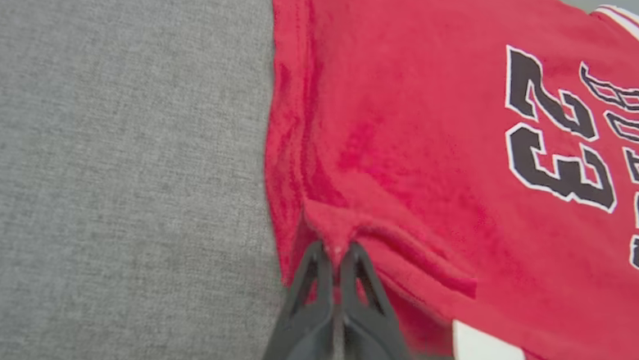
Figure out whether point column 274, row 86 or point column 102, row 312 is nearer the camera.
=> point column 102, row 312
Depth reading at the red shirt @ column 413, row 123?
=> around 20 centimeters
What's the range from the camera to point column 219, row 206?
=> around 16 centimeters
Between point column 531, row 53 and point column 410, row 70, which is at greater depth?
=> point column 531, row 53
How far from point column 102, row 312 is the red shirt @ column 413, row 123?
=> around 15 centimeters
